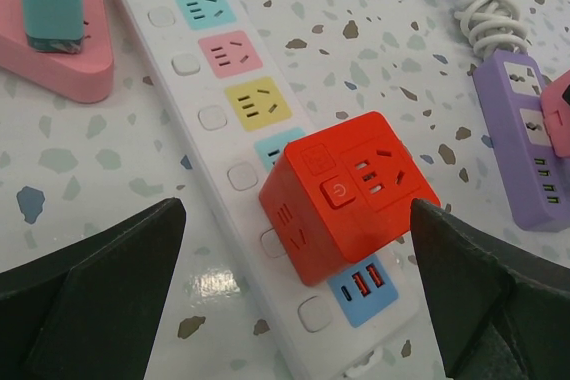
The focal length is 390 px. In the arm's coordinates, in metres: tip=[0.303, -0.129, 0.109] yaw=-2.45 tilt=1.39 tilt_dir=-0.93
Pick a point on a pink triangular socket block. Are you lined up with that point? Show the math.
Pink triangular socket block: at (81, 77)
Where the gripper would land if lowered vertically: (264, 254)
Gap right in the image ≈ -0.115 m
Gap up in the image ≈ 0.094 m
Image right, in the arm's axes = (cos(yaw), sin(yaw)) = (cos(-2.45), sin(-2.45)) = (-0.770, -0.638)
Image up, in the arm's axes = (-sin(yaw), cos(yaw)) = (0.638, -0.770)
Move = gap right × image right + gap up × image up = -0.115 × (-0.770, -0.638) + 0.094 × (0.638, -0.770) = (0.149, 0.001) m
Target = tip + move = (0.303, -0.129) + (0.149, 0.001) = (0.452, -0.128) m
Distance to move = √(0.149² + 0.001²) = 0.149 m
Lined up (within 0.02 m)? 0.149 ≥ 0.02, so no
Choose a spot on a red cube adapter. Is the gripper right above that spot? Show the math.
Red cube adapter: at (341, 187)
Where the gripper would land if lowered vertically: (264, 254)
Gap right in the image ≈ 0.021 m
Gap up in the image ≈ 0.015 m
Image right, in the arm's axes = (cos(yaw), sin(yaw)) = (cos(-2.45), sin(-2.45)) = (-0.770, -0.638)
Image up, in the arm's axes = (-sin(yaw), cos(yaw)) = (0.638, -0.770)
Move = gap right × image right + gap up × image up = 0.021 × (-0.770, -0.638) + 0.015 × (0.638, -0.770) = (-0.007, -0.025) m
Target = tip + move = (0.303, -0.129) + (-0.007, -0.025) = (0.296, -0.154) m
Distance to move = √((-0.007)² + (-0.025)²) = 0.026 m
Lined up (within 0.02 m)? 0.026 ≥ 0.02, so no
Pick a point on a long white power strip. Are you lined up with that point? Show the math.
Long white power strip: at (227, 95)
Where the gripper would land if lowered vertically: (264, 254)
Gap right in the image ≈ -0.030 m
Gap up in the image ≈ 0.097 m
Image right, in the arm's axes = (cos(yaw), sin(yaw)) = (cos(-2.45), sin(-2.45)) = (-0.770, -0.638)
Image up, in the arm's axes = (-sin(yaw), cos(yaw)) = (0.638, -0.770)
Move = gap right × image right + gap up × image up = -0.030 × (-0.770, -0.638) + 0.097 × (0.638, -0.770) = (0.085, -0.056) m
Target = tip + move = (0.303, -0.129) + (0.085, -0.056) = (0.388, -0.185) m
Distance to move = √(0.085² + (-0.056)²) = 0.102 m
Lined up (within 0.02 m)? 0.102 ≥ 0.02, so no
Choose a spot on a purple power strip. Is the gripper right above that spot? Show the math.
Purple power strip: at (547, 197)
Where the gripper would land if lowered vertically: (264, 254)
Gap right in the image ≈ 0.206 m
Gap up in the image ≈ 0.056 m
Image right, in the arm's axes = (cos(yaw), sin(yaw)) = (cos(-2.45), sin(-2.45)) = (-0.770, -0.638)
Image up, in the arm's axes = (-sin(yaw), cos(yaw)) = (0.638, -0.770)
Move = gap right × image right + gap up × image up = 0.206 × (-0.770, -0.638) + 0.056 × (0.638, -0.770) = (-0.123, -0.175) m
Target = tip + move = (0.303, -0.129) + (-0.123, -0.175) = (0.180, -0.304) m
Distance to move = √((-0.123)² + (-0.175)²) = 0.214 m
Lined up (within 0.02 m)? 0.214 ≥ 0.02, so no
